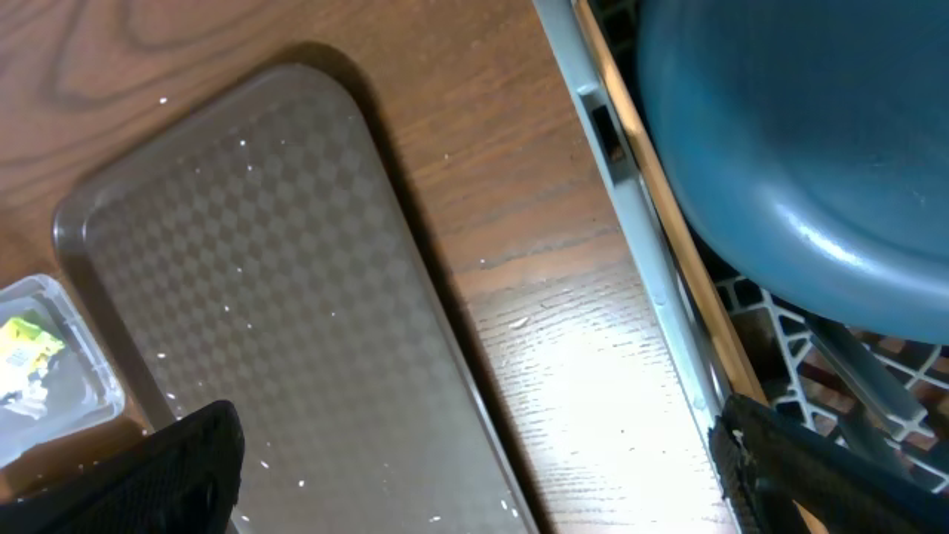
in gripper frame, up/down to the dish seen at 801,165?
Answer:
up 4.0 centimetres
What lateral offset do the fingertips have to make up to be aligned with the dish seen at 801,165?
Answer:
right 9.4 centimetres
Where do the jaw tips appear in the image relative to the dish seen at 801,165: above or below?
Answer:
below
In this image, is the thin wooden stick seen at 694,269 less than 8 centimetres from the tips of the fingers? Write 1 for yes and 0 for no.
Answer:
0
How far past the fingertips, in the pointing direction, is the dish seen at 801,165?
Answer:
6.4 centimetres
